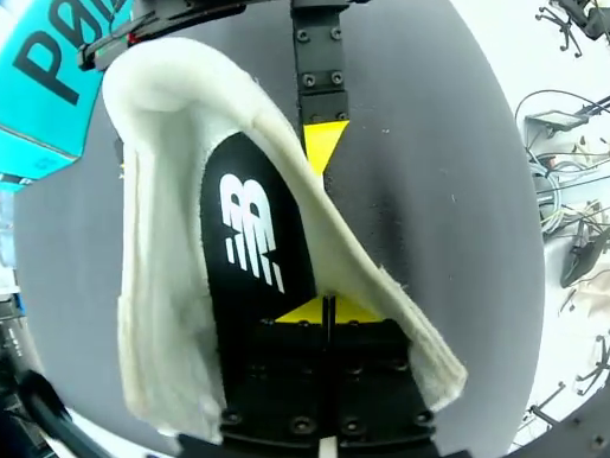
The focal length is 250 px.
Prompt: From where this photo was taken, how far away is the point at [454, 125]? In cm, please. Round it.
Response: 15

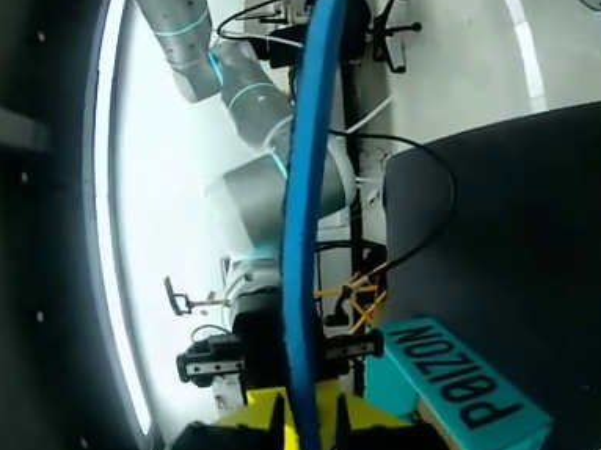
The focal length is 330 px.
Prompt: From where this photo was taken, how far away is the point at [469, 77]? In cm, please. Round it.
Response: 148

